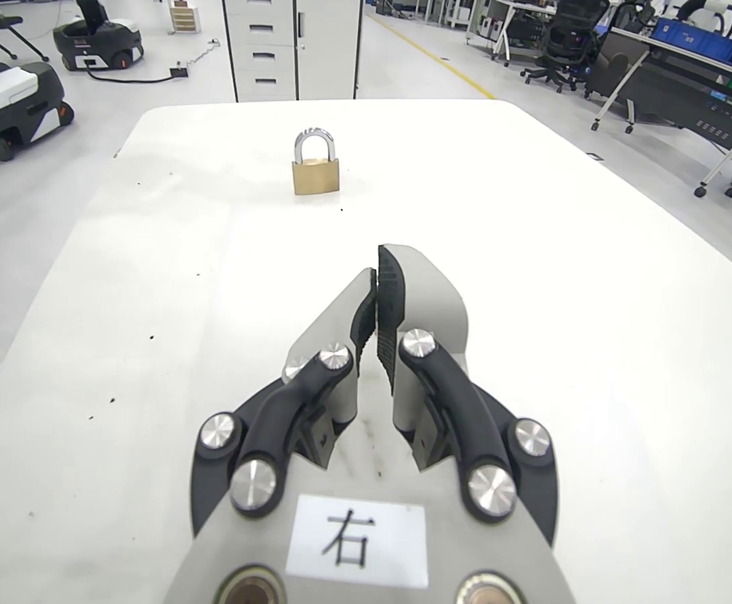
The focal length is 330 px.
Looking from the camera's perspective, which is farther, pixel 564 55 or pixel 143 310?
pixel 564 55

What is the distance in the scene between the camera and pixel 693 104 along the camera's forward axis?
1.975 metres

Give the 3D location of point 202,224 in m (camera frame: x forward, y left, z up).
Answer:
(0.274, 0.144, 0.069)

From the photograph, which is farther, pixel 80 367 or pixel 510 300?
pixel 510 300

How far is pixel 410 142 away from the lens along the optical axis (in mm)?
403

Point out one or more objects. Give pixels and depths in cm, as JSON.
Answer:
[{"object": "silver steel shackle", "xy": [331, 147], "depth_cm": 28.7}]

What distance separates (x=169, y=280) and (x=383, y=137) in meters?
0.322

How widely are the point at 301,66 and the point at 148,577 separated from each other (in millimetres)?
2162

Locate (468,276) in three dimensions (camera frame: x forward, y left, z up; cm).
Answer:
(25.1, -8.0, 2.1)

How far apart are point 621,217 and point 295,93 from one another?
78.90 inches

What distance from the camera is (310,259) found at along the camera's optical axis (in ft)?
0.830

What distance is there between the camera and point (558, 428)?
0.179m

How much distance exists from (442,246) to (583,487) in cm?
18.2

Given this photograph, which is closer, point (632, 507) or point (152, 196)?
point (632, 507)

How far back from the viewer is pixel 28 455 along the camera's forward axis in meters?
0.151

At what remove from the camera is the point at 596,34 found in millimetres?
3026

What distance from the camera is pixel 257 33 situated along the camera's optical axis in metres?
1.494

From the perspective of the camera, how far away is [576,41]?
3099 millimetres
